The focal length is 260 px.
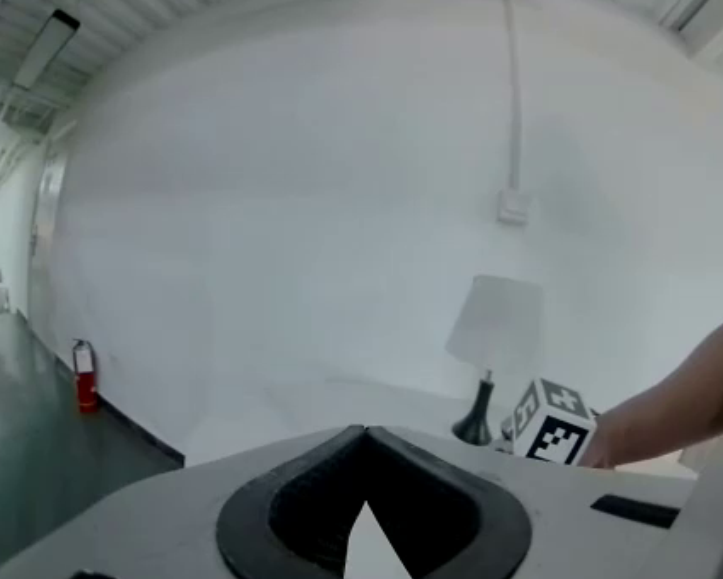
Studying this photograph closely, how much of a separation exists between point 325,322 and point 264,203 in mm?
466

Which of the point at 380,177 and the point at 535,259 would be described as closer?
the point at 535,259

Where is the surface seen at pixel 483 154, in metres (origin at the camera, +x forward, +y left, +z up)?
(0.685, -0.365, 0.407)

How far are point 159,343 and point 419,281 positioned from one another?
114.9cm

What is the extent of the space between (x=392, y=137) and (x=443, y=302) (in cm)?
53.4

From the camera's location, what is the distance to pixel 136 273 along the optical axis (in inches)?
39.99

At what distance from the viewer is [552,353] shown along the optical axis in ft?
2.118

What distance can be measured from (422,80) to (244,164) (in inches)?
27.28

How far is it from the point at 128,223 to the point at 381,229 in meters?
1.295

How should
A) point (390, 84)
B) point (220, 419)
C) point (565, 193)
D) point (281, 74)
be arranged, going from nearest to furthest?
point (220, 419)
point (565, 193)
point (390, 84)
point (281, 74)

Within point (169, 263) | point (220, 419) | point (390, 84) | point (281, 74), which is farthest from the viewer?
point (169, 263)

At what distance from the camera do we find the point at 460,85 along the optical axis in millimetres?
692

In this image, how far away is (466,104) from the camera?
0.690 metres

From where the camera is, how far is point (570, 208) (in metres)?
0.630

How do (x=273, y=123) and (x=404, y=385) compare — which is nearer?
(x=404, y=385)

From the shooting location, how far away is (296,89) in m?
0.817

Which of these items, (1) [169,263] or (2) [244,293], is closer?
(2) [244,293]

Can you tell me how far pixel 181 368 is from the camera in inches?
37.39

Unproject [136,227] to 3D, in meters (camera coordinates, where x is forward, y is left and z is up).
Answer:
(1.018, 1.104, 0.318)

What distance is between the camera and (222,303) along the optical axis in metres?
0.888

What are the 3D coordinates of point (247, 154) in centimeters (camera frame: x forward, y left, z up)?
(86.2, 42.4, 51.1)

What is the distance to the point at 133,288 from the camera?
1.024 meters

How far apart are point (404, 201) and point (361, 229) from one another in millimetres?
150
